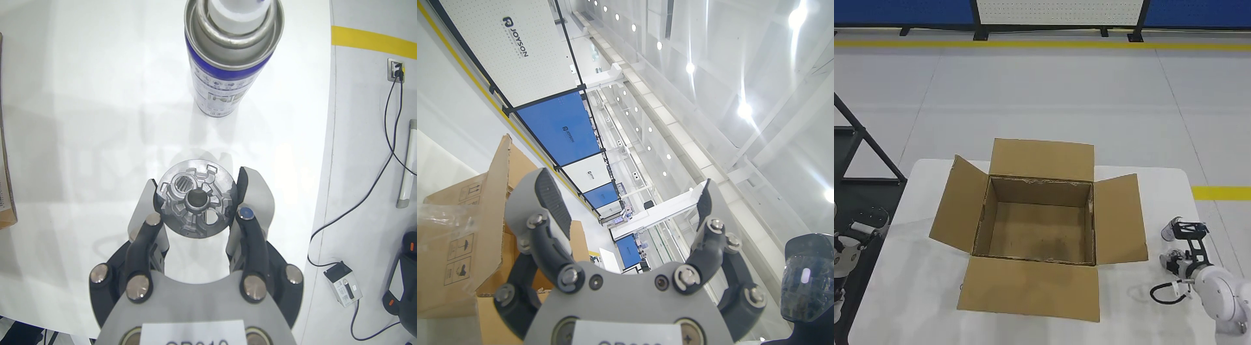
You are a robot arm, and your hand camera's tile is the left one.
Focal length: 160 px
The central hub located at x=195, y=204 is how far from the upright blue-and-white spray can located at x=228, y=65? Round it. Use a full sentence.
The direct distance between the upright blue-and-white spray can located at x=228, y=65 and the central hub located at x=195, y=204 works out to 3 inches.
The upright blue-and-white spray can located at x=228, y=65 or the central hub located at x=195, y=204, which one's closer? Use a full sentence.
Of the central hub located at x=195, y=204 and the upright blue-and-white spray can located at x=228, y=65, nearest the camera position is the upright blue-and-white spray can.
